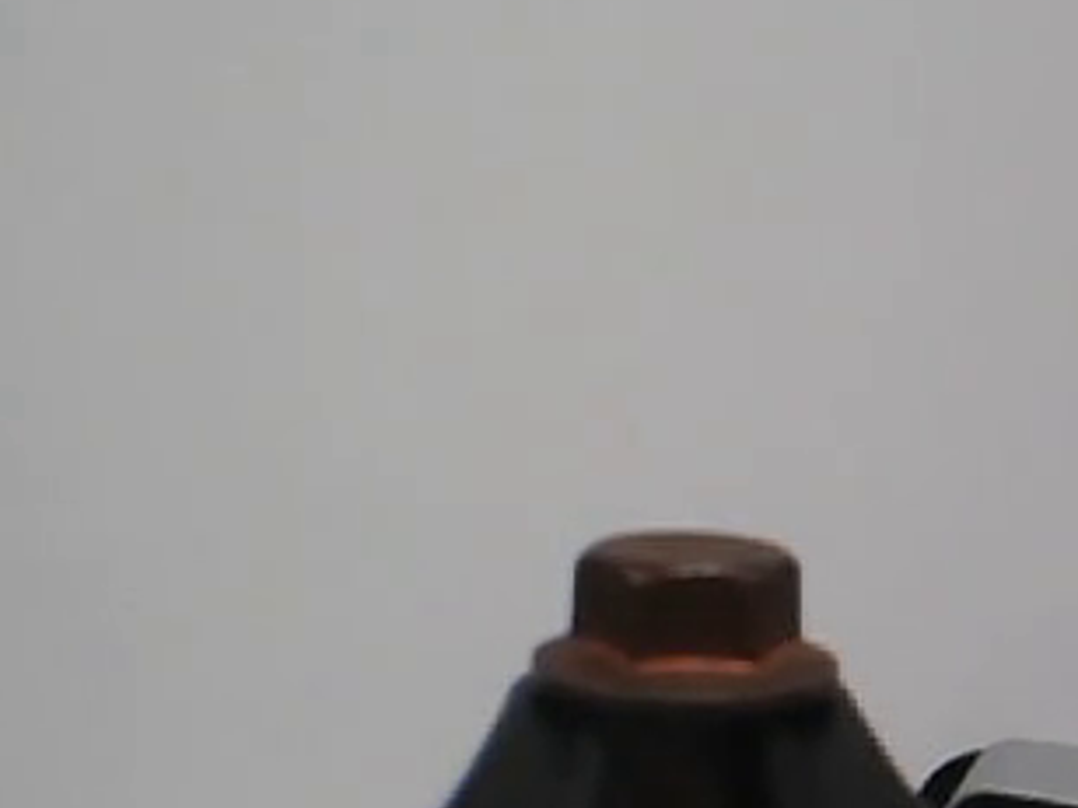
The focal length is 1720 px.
Q1. please estimate depth for the rust-brown hex-head bolt located at (659, 592)
Roughly is fine.
A1. 11 centimetres

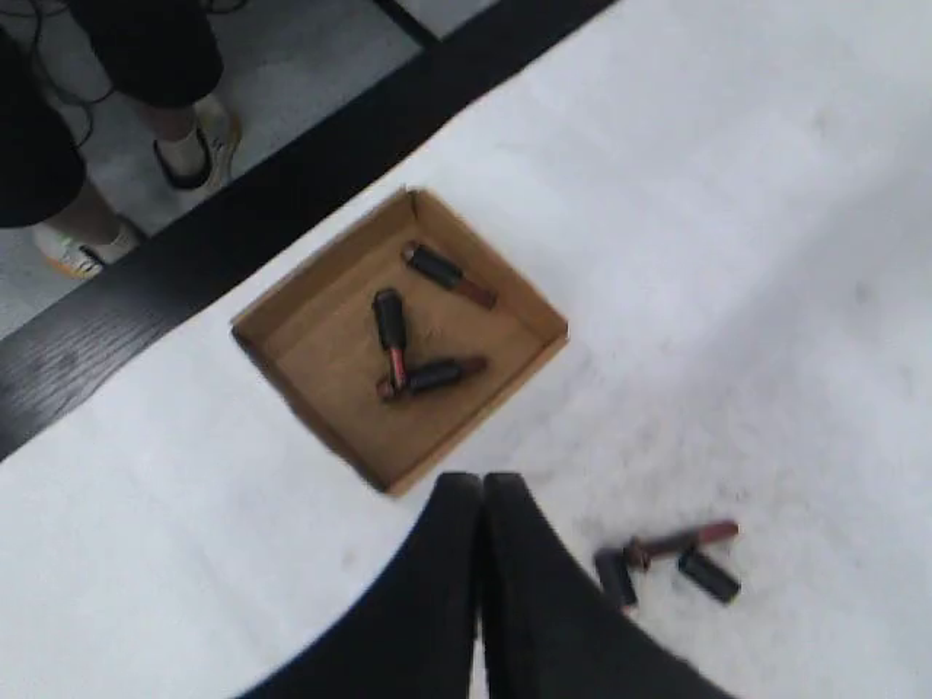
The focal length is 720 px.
Q2. please estimate depth for the cardboard box located at (309, 334)
Roughly is fine.
A2. 48 centimetres

